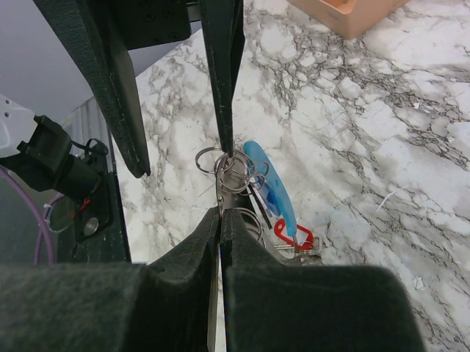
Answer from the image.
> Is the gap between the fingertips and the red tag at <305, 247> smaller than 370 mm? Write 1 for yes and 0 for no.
1
